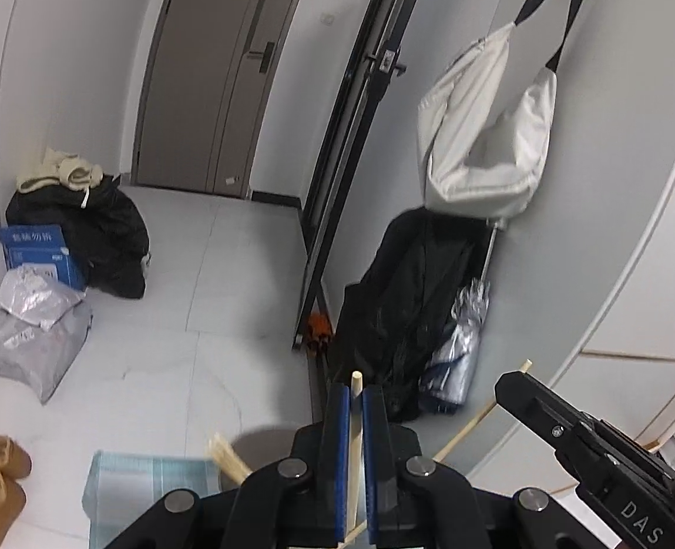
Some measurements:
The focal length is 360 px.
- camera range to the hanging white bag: 490 mm
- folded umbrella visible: 1
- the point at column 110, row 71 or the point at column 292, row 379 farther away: The point at column 110, row 71
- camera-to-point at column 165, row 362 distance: 1056 mm
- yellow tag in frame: 0
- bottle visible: 0
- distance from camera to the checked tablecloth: 350 mm
